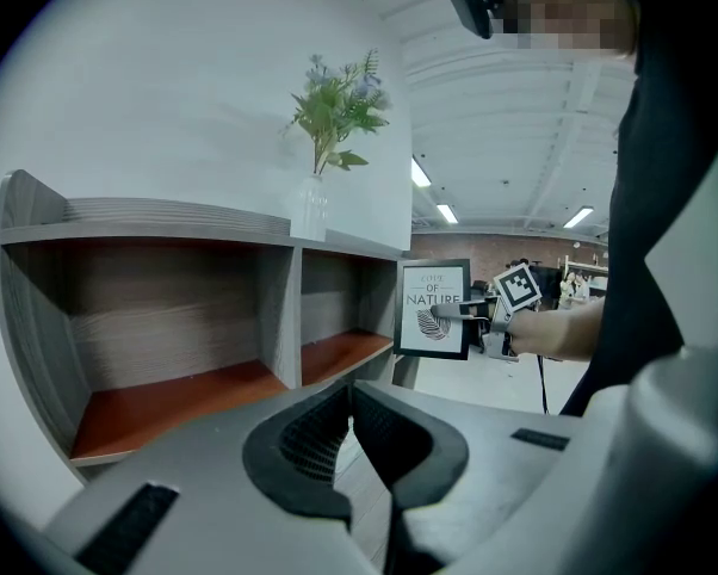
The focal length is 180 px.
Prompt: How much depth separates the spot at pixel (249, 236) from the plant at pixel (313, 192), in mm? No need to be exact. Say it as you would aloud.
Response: One hundred thirty-three millimetres.

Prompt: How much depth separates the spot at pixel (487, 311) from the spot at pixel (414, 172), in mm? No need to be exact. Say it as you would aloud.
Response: Two thousand twelve millimetres.

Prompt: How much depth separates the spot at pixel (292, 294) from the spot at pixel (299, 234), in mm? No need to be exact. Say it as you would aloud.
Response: Eighty-four millimetres.

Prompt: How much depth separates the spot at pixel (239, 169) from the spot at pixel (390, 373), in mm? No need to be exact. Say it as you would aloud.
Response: Two hundred sixty-three millimetres.

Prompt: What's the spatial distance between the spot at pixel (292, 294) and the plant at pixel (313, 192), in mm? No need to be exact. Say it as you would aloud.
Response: One hundred ninety-six millimetres.

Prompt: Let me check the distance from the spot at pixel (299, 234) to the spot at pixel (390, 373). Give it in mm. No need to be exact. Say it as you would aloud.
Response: Four hundred sixty-one millimetres.

